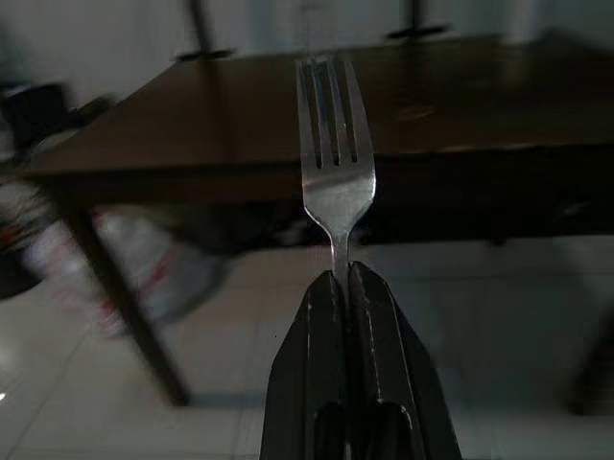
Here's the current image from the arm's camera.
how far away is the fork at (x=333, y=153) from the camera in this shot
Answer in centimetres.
Approximately 12.8 centimeters
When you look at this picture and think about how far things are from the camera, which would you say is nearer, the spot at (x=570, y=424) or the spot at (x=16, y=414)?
The spot at (x=570, y=424)
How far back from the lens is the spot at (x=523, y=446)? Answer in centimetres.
Approximately 81.0 centimeters
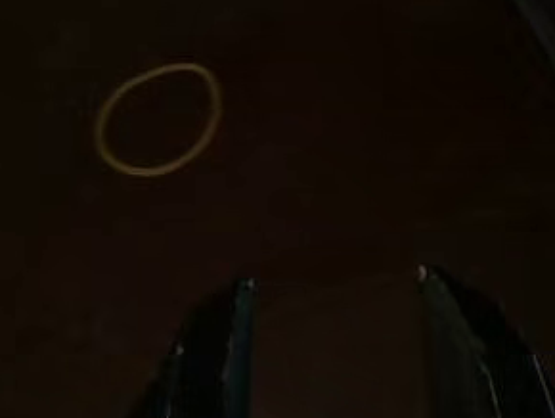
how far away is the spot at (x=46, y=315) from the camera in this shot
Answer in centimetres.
Approximately 20.5 centimeters
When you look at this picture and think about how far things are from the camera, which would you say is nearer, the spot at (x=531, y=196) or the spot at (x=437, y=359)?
The spot at (x=437, y=359)
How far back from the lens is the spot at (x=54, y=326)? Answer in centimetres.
Approximately 20.3 centimeters
